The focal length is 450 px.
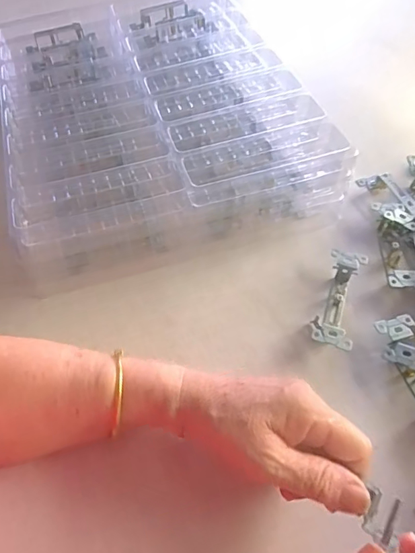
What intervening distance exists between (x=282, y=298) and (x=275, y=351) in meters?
0.058

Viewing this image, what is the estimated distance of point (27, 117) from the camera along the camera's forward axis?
52.0 centimetres

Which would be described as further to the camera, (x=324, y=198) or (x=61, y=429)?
(x=324, y=198)

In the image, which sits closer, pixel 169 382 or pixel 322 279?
pixel 169 382

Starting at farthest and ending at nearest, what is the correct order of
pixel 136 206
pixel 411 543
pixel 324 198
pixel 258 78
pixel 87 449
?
pixel 258 78, pixel 324 198, pixel 136 206, pixel 87 449, pixel 411 543

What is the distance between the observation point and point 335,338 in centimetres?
40.3

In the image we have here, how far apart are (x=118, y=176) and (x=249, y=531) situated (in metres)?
0.331

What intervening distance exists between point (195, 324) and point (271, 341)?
7.2 centimetres

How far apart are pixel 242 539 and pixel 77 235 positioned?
0.914ft

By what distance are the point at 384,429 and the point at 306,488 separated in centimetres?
12.5

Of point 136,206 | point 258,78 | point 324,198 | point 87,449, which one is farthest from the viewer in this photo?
point 258,78

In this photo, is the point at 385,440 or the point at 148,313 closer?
the point at 385,440

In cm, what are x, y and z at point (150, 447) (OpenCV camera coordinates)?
(-4.8, 13.6, 36.7)

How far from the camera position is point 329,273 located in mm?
466

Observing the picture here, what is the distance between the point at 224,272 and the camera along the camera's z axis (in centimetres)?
46.9

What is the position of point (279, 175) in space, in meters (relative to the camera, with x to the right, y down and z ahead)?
(0.070, -0.103, 0.451)

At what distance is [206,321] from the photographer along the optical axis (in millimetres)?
436

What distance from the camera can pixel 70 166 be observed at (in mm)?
472

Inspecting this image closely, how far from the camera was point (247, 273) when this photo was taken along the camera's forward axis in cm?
46.8

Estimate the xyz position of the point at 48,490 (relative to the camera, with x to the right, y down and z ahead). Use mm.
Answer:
(-123, 163, 344)

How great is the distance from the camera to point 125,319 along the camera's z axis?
0.436 m

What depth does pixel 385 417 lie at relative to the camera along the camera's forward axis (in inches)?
15.36

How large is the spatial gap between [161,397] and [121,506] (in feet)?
0.315
